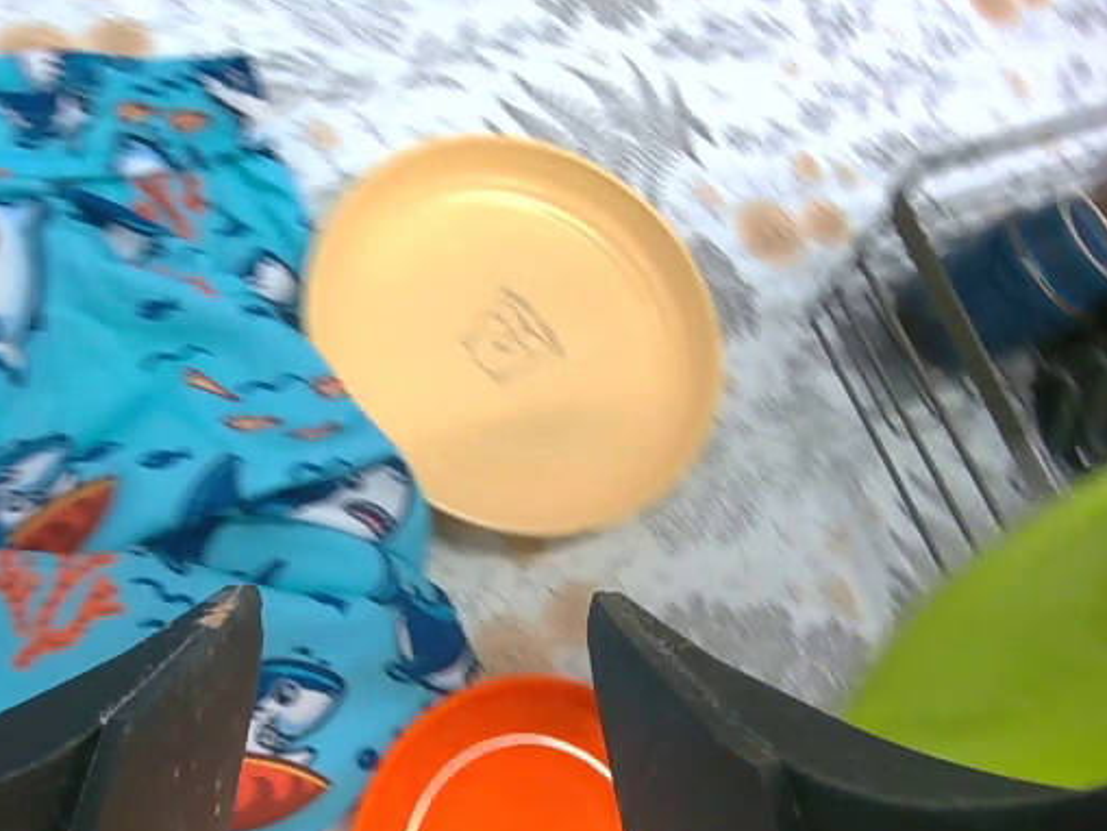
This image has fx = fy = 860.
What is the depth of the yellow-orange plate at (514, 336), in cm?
39.9
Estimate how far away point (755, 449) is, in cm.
43.3
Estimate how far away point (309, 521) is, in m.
0.321
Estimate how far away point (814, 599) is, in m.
0.417
